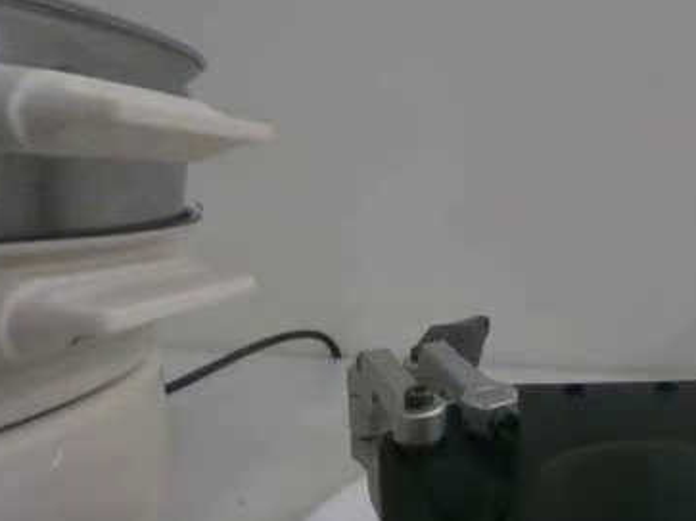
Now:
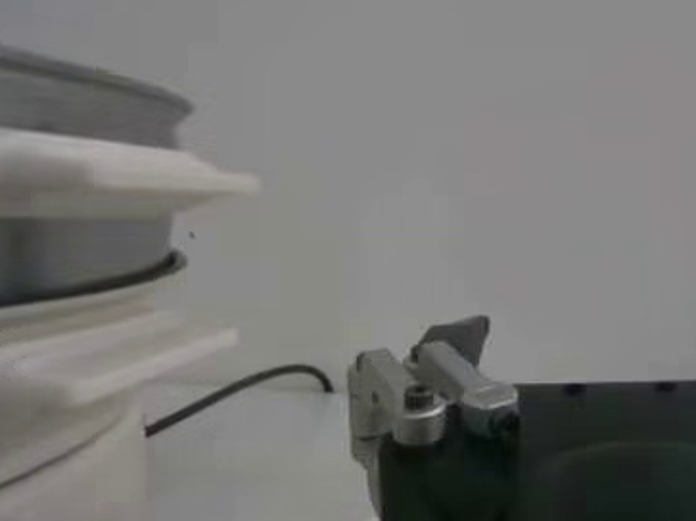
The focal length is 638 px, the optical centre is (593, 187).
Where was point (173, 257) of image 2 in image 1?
[188, 212]
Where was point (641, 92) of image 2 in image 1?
[642, 59]
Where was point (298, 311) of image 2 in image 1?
[304, 278]
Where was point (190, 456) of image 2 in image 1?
[205, 415]
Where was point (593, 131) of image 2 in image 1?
[594, 98]
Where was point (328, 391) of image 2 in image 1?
[336, 358]
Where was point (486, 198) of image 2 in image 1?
[489, 165]
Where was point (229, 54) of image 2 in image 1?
[230, 23]
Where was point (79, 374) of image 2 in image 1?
[110, 305]
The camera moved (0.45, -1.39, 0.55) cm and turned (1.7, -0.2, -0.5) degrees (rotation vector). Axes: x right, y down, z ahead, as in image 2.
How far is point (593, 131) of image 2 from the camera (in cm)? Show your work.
In image 1: (594, 98)
Lens distortion: small
Without the rotation = (594, 98) rotated by (-1.7, 0.2, 0.5) degrees = (597, 117)
Disparity in y = 117 - 131 = -14 px
Pixels from centre = 117 - 187 = -70 px
Depth = (focal length * move down - pixels from centre * move ahead) / disparity = (638 * (-1.39) - (-70) * 0.55) / (-14) = (-886.82 - (-38.5)) / (-14) = -848.32 / (-14) = 60.6 cm
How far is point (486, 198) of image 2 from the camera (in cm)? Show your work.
In image 1: (489, 165)
Lens distortion: small
Without the rotation = (489, 165) rotated by (-1.7, 0.2, 0.5) degrees = (491, 183)
Disparity in y = 183 - 198 = -15 px
Pixels from centre = 183 - 187 = -4 px
Depth = (focal length * move down - pixels from centre * move ahead) / disparity = (638 * (-1.39) - (-4) * 0.55) / (-15) = (-886.82 - (-2.2)) / (-15) = -884.62 / (-15) = 59.0 cm
